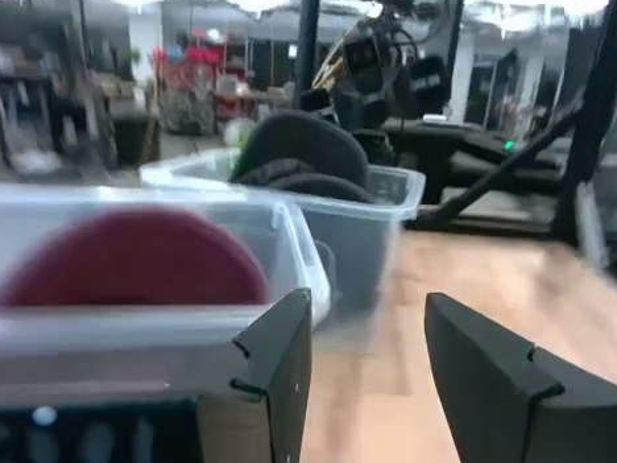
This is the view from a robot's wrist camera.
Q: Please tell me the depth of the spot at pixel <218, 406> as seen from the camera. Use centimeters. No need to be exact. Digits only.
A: 4
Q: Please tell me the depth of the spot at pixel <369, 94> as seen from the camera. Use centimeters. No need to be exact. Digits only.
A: 55
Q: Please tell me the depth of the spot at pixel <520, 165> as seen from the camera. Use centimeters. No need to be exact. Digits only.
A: 66
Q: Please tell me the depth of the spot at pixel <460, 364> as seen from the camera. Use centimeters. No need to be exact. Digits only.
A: 8
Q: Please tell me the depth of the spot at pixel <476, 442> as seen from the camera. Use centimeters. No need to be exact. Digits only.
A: 8
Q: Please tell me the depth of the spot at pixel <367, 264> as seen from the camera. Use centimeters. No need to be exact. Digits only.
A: 42
